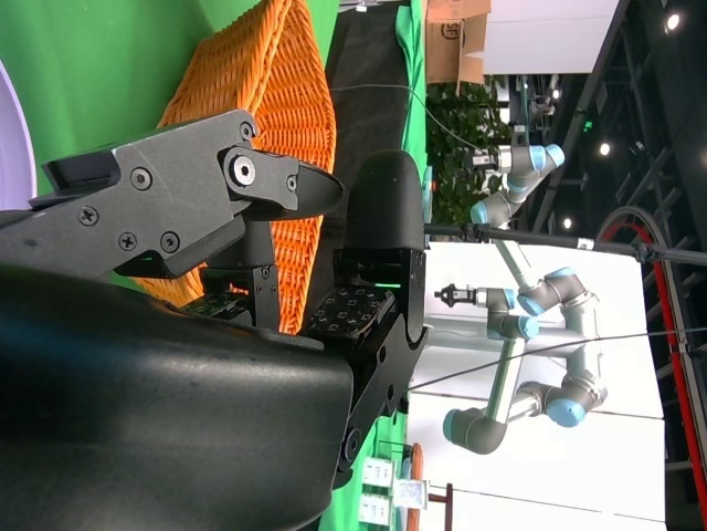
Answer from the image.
Camera-to-point (x=619, y=439) range?
Options: 1.8 meters | 0.5 meters | 1.0 meters
1.8 meters

Depth estimate for point (x=610, y=468), please.
Options: 6.3 meters | 11.7 meters | 3.4 meters | 1.8 meters
1.8 meters

Can you tell how far point (x=262, y=74) is from the camera?
Options: 0.6 meters | 0.3 meters | 0.2 meters | 0.1 meters
0.3 meters

depth from camera for point (x=484, y=21)
Options: 2.3 meters | 1.5 meters | 1.0 meters | 3.6 meters
2.3 meters

Can you measure point (x=484, y=21) to point (x=619, y=439)?
Options: 2.2 meters | 1.1 meters | 1.5 meters | 0.8 meters
2.2 meters

Determine whether point (x=579, y=172) or point (x=293, y=308) is closer to the camera.
Options: point (x=293, y=308) | point (x=579, y=172)
point (x=293, y=308)

what is distance between point (x=579, y=172) and point (x=293, y=308)
Options: 6.5 meters | 2.9 meters | 9.7 meters | 4.3 meters
6.5 meters

